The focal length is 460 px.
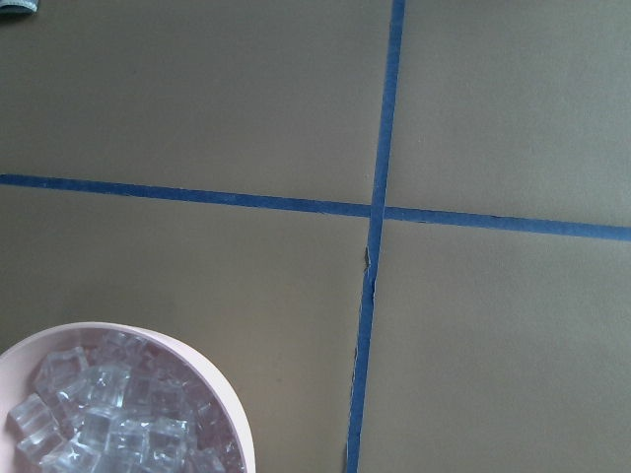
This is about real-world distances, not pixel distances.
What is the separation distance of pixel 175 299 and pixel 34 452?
0.474ft

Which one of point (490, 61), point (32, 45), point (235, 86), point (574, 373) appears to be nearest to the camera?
point (574, 373)

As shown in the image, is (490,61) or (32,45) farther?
(32,45)

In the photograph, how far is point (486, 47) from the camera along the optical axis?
0.359 metres

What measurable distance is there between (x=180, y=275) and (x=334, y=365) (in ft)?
0.478

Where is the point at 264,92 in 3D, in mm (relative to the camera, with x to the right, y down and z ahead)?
(-43, -119, 381)

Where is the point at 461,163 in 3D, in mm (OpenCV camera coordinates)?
(113, -56, 355)

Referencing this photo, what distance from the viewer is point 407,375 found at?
0.350m

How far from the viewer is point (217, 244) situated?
37.7cm

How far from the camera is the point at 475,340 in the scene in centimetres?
34.5

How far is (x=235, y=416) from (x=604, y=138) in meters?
0.331

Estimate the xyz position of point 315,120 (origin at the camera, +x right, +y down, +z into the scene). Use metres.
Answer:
(-0.001, -0.094, 0.373)

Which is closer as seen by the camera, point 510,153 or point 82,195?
point 510,153

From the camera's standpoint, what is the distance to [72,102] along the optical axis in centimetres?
40.4

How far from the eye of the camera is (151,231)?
385 mm

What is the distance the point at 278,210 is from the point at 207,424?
0.549ft

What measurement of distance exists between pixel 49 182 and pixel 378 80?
0.975ft

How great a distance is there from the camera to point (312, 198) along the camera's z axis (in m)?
0.369

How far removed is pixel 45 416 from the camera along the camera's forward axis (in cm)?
32.5

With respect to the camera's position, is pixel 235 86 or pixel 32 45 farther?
pixel 32 45

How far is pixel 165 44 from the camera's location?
0.396 meters

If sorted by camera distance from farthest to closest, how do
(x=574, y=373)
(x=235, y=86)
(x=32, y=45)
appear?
(x=32, y=45) → (x=235, y=86) → (x=574, y=373)

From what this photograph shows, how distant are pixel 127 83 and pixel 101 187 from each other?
9.4 cm
